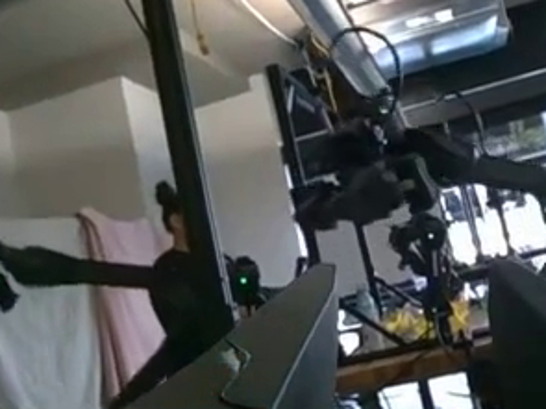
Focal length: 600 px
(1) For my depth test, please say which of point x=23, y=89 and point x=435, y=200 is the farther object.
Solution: point x=23, y=89
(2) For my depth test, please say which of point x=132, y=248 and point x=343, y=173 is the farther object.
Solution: point x=132, y=248
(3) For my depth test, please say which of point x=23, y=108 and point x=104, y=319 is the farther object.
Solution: point x=23, y=108
